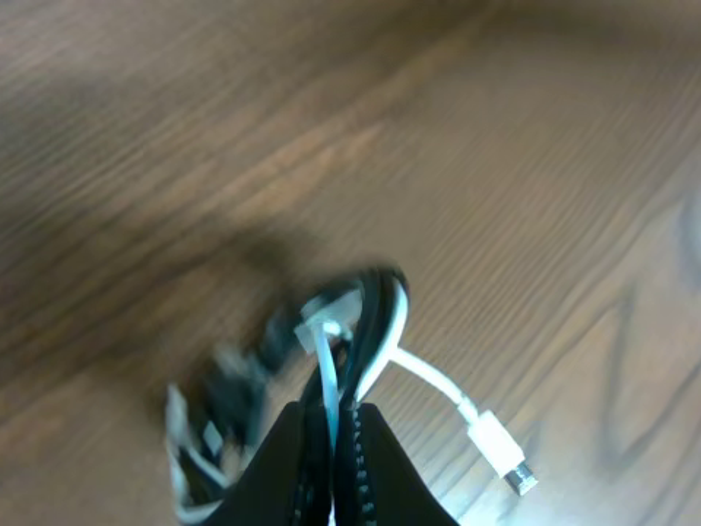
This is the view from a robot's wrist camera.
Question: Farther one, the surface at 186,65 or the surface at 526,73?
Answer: The farther one is the surface at 526,73.

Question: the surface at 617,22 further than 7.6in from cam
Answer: Yes.

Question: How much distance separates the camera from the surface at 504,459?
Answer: It's roughly 10.0in from the lens.

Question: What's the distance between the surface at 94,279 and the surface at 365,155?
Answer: Roughly 6.5in in a straight line.

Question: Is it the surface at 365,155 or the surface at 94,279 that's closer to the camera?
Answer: The surface at 94,279 sits closer.

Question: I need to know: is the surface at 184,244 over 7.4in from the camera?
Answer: Yes.

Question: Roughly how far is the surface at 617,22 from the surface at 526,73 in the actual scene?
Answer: They're about 4.0in apart.

